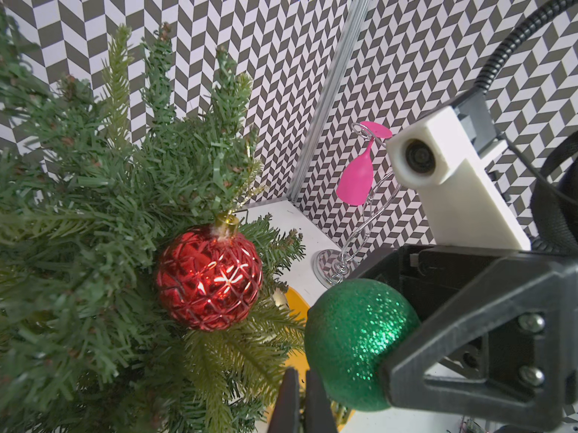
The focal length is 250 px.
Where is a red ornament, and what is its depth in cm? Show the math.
Pixel: (209, 280)
Opposite edges: (162, 301), (257, 254)
Size in the image = √((257 - 162)² + (301 - 254)²) = 106 px
True size ≈ 4.9 cm
Distance from the camera = focal length · true size / size in the image = 250 · 4.9 / 106 = 11.6 cm
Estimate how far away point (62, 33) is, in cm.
33.3
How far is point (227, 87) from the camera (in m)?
0.123
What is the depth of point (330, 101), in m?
0.725
